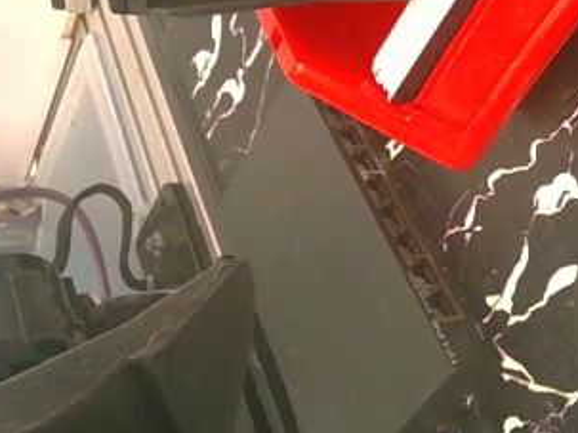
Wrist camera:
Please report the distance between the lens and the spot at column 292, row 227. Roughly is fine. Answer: Roughly 372 mm.
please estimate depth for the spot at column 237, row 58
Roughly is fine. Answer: Depth: 469 mm.
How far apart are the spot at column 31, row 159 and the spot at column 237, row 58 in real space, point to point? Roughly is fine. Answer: Around 396 mm.
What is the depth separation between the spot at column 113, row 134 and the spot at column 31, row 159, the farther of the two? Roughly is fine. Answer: The spot at column 31, row 159 is 171 mm farther back.
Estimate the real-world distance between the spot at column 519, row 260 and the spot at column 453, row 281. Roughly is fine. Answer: Around 34 mm.
